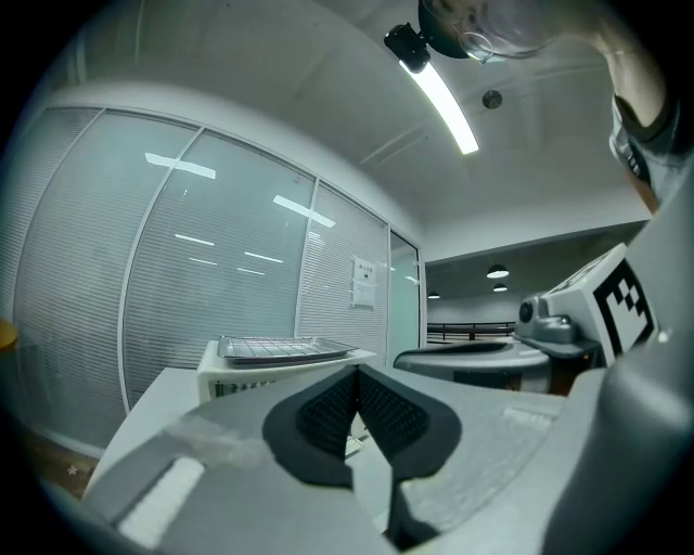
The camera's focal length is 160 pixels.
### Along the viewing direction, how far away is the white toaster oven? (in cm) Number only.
20.8

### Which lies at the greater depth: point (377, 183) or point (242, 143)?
point (377, 183)

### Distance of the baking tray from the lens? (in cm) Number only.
43.9

